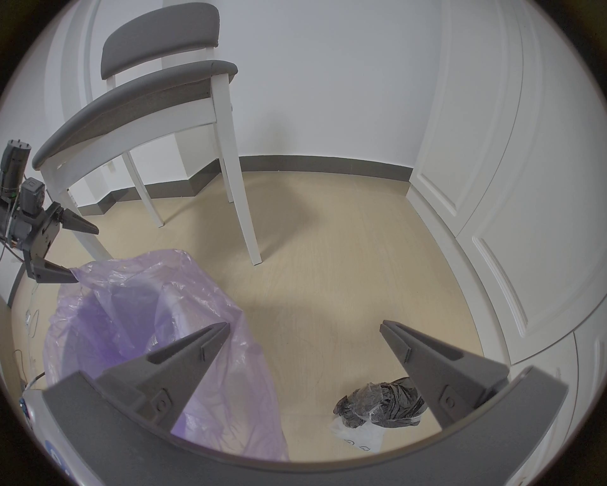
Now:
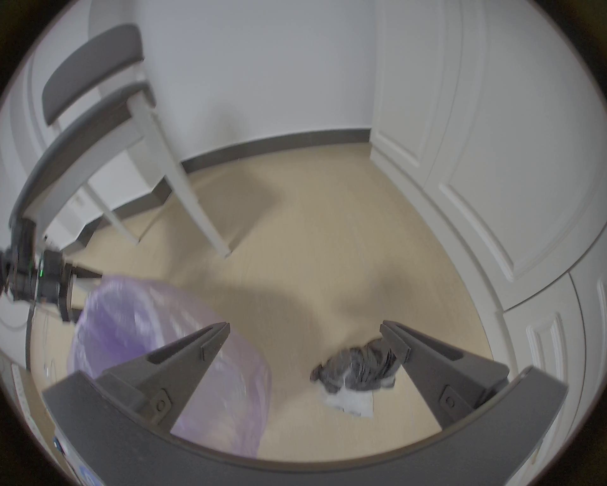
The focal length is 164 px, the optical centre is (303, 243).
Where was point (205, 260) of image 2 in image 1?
[232, 263]
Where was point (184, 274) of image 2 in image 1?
[206, 272]
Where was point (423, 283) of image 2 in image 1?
[444, 330]
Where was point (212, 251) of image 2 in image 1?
[241, 255]
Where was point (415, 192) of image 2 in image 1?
[447, 240]
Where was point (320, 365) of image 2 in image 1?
[345, 398]
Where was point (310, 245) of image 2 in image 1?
[343, 272]
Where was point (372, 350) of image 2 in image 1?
[403, 388]
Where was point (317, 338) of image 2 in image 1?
[338, 368]
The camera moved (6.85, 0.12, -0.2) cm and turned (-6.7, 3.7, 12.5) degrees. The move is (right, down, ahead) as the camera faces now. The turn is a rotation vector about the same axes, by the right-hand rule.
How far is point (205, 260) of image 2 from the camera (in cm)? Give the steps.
Same point in image 1: (232, 263)
Lens distortion: too large to triangulate
Depth ≈ 43.6 cm
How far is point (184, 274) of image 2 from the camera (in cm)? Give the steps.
Same point in image 1: (206, 272)
Lens distortion: too large to triangulate
Depth ≈ 41.0 cm
